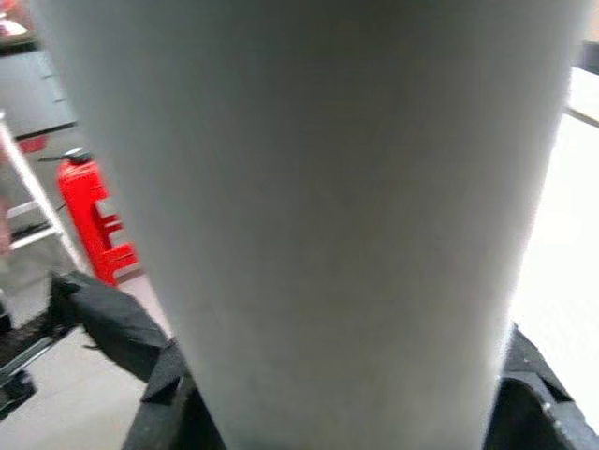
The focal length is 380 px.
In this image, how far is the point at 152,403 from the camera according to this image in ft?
0.214

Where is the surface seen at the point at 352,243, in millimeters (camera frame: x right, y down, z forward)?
(6, 2, 45)

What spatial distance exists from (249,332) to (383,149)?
0.030 m

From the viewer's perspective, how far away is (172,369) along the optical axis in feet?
0.227

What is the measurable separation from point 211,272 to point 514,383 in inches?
2.19

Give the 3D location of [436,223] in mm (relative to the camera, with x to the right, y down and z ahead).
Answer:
(16, 0, 45)

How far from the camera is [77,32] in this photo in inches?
1.64

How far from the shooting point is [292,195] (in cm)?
4.4

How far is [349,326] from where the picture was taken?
0.051 meters

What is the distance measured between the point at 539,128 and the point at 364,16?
0.083ft

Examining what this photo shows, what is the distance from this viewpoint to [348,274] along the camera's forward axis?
4.7 centimetres

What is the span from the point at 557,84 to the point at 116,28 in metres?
0.049

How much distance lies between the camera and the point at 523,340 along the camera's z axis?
72 millimetres

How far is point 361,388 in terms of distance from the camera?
0.057m

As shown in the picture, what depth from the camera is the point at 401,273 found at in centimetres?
4.7

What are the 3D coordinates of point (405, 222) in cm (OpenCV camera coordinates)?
(1.2, 0.0, 4.5)

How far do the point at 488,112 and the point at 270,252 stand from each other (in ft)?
0.097
